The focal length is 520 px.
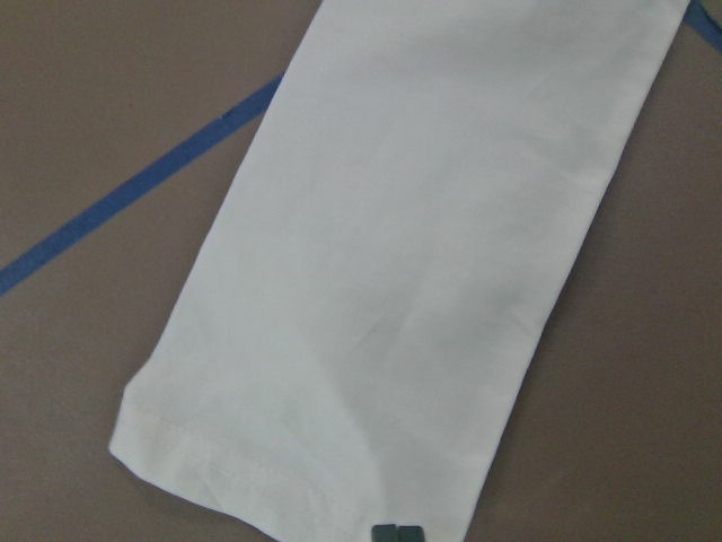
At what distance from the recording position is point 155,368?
20.3 cm

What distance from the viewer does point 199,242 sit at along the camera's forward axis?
21.7 cm

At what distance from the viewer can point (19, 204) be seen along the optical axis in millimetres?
238

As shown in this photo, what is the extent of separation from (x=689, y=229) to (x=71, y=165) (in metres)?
0.255

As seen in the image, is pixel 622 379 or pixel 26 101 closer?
pixel 622 379

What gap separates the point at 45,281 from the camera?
8.85 inches

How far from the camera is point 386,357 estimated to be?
187 millimetres

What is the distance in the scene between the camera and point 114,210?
0.744ft

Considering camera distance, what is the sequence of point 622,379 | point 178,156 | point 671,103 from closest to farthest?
point 622,379
point 671,103
point 178,156

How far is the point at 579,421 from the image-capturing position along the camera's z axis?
0.173 m

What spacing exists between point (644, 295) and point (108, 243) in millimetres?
211

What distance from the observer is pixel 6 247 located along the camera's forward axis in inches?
9.18

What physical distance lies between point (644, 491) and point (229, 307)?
156mm

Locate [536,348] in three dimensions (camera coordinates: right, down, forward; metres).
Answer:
(0.060, 0.025, 0.180)

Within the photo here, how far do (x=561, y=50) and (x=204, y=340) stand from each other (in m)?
0.177

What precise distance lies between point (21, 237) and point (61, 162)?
3.8cm

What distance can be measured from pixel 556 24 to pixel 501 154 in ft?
0.188

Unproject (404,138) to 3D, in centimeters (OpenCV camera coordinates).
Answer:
(1.7, -5.4, 20.7)

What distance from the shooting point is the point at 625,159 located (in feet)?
0.631

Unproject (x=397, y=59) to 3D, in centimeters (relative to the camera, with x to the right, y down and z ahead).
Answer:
(1.5, -8.8, 21.5)

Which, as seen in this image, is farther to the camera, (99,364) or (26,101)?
(26,101)

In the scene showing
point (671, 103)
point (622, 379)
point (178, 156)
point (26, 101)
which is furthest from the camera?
point (26, 101)

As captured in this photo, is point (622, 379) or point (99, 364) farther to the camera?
point (99, 364)
